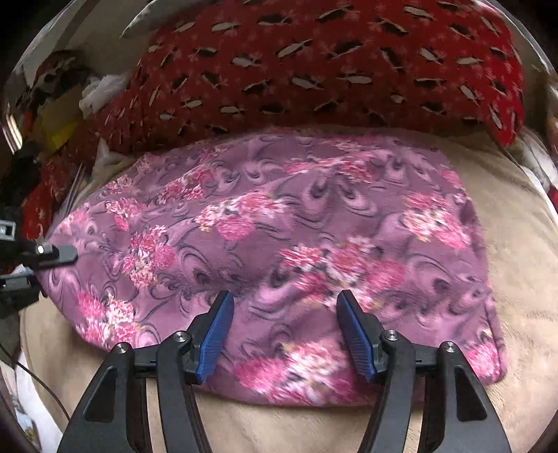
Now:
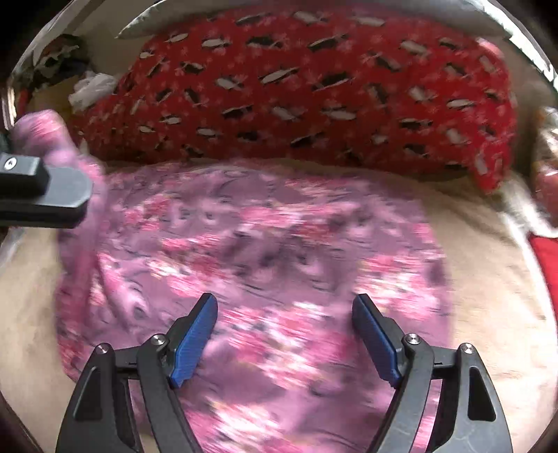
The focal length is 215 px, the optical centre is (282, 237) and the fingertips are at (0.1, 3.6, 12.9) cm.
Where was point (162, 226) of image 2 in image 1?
[207, 192]
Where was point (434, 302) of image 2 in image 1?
[466, 238]
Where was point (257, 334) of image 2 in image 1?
[315, 274]
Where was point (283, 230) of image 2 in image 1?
[328, 167]
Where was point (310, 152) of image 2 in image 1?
[334, 117]
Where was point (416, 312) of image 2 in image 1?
[454, 243]
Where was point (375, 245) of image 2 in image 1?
[411, 186]
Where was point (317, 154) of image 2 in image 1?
[340, 118]
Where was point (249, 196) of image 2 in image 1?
[288, 155]
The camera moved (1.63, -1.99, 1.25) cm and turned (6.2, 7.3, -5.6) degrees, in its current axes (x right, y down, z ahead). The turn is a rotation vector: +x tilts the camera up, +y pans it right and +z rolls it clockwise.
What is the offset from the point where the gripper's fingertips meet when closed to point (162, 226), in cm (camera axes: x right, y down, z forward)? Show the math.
Match in image 1: (207, 192)
Lens distortion: too large to triangulate
Estimated depth ≈ 16.4 cm
Right of the camera ≈ -10.3 cm
Down from the camera ≈ -0.9 cm
From the fingertips = (right, down, depth) - fingertips = (-10.3, -0.9, 16.4) - (0.1, 3.6, 12.9) = (-10.4, -4.5, 3.5) cm
Between the fingers? no
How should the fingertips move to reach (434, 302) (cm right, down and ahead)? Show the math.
Match in image 1: (466, 238)
Lens distortion: too large to triangulate
Estimated depth ≈ 11.9 cm
Right of the camera ≈ 10.8 cm
Down from the camera ≈ 4.6 cm
From the fingertips = (right, down, depth) - fingertips = (10.8, 4.6, 11.9) - (0.1, 3.6, 12.9) = (10.7, 1.0, -1.0) cm
Between the fingers? no
